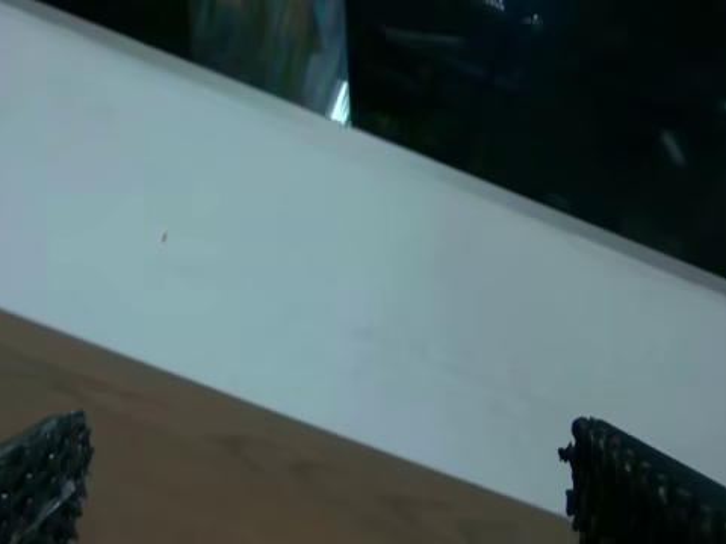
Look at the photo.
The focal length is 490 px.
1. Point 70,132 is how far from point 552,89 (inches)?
24.0
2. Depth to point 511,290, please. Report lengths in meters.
0.640
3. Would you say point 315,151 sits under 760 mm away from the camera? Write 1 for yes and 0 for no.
1
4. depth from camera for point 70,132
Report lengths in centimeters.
59.1
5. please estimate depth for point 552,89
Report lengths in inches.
25.0
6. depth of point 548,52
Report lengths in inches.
24.7
